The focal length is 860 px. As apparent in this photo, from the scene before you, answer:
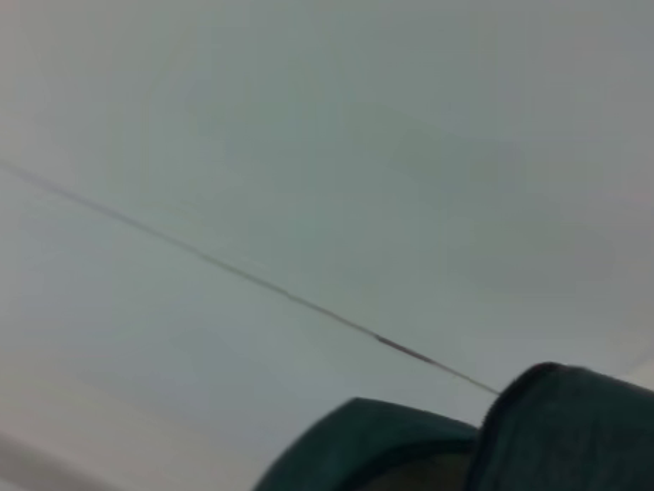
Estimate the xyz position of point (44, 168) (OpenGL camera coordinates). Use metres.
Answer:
(-0.195, 0.054, -0.591)

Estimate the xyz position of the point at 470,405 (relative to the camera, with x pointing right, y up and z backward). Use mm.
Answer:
(109, -122, -658)

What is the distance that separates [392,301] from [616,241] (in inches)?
6.29

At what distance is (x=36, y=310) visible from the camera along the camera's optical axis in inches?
31.03

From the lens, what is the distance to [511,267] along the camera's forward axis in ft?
1.71

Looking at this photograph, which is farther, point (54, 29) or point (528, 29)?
point (54, 29)

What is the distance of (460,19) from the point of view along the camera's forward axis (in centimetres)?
39.6

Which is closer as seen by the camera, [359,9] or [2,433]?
[359,9]

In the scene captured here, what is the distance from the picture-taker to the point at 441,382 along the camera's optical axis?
644 mm

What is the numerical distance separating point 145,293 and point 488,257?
0.29 meters

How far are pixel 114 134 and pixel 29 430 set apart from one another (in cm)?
68.9

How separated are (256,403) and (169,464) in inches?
10.97

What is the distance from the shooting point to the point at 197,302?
668 millimetres

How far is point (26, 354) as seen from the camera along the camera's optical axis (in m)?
0.88

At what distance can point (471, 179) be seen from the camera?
0.47 m

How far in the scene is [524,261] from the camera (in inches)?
20.19

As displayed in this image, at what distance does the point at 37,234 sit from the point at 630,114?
45.4 centimetres

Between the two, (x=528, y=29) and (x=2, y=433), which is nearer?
(x=528, y=29)

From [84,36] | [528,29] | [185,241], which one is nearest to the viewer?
[528,29]

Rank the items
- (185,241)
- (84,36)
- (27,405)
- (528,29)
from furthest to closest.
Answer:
(27,405) → (185,241) → (84,36) → (528,29)

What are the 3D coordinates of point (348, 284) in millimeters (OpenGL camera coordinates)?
(14, -27, -583)

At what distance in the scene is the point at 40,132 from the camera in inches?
22.08

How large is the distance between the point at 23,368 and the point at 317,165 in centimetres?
55.9
